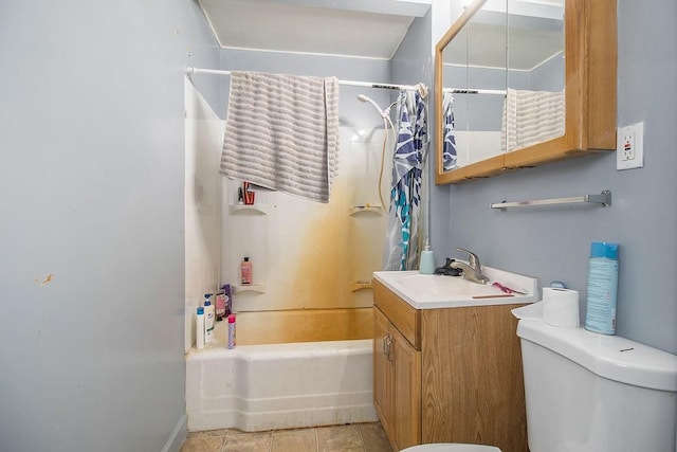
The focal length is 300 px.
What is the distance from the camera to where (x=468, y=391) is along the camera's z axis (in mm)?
1059

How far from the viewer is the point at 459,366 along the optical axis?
41.6 inches

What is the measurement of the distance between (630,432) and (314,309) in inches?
78.8

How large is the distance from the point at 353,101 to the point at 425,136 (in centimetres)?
98

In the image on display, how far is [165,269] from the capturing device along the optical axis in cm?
135

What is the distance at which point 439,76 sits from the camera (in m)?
1.62

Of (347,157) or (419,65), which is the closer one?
(419,65)

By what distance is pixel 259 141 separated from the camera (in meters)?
1.64

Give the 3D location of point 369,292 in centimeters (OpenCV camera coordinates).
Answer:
(26, 55, 249)

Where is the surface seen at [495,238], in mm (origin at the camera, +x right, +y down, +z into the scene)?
(692, 56, 1329)

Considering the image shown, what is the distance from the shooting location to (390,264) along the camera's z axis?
1.79 m

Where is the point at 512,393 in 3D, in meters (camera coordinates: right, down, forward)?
(0.61, 0.59, 1.07)

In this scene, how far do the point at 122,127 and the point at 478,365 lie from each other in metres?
1.48

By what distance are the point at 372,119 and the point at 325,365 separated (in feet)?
6.20

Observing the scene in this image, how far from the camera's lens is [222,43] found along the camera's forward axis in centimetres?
232

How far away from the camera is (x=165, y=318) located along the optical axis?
4.45 ft

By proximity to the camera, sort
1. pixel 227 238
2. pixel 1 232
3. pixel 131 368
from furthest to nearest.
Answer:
pixel 227 238, pixel 131 368, pixel 1 232

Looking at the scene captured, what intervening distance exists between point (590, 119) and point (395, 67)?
1880 mm

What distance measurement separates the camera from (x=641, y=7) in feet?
2.46

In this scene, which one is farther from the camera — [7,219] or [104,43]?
[104,43]

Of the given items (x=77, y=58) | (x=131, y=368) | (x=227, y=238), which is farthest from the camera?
(x=227, y=238)

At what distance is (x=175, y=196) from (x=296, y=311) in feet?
4.39

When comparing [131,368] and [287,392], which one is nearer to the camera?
[131,368]
